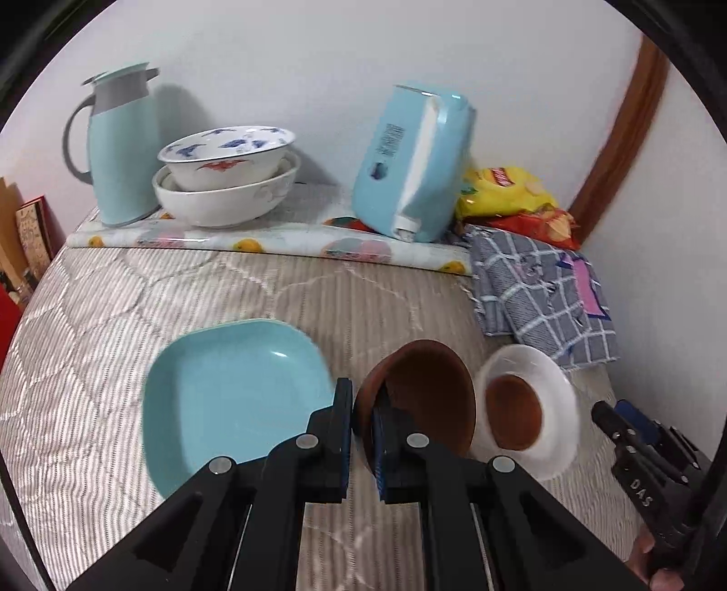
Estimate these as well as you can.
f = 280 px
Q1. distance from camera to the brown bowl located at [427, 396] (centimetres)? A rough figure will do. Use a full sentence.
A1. The camera's distance to the brown bowl located at [427, 396] comes out to 13 cm.

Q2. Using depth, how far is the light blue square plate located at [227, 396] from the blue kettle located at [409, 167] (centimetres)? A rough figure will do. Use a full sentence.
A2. The real-world distance between the light blue square plate located at [227, 396] and the blue kettle located at [409, 167] is approximately 29 cm.

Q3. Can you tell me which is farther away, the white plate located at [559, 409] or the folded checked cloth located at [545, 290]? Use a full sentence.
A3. Between the white plate located at [559, 409] and the folded checked cloth located at [545, 290], the more distant from the lens is the folded checked cloth.

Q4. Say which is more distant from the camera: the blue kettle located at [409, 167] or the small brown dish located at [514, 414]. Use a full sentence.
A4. Between the blue kettle located at [409, 167] and the small brown dish located at [514, 414], the object deeper in the scene is the blue kettle.

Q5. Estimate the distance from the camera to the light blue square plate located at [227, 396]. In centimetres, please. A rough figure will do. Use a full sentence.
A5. The range from the camera to the light blue square plate located at [227, 396] is 19 cm.

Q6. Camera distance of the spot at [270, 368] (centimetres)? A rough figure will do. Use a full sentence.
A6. The camera's distance to the spot at [270, 368] comes out to 21 cm.

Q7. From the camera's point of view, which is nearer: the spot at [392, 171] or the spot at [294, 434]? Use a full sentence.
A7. Of the spot at [392, 171] and the spot at [294, 434], the camera is closer to the spot at [294, 434].

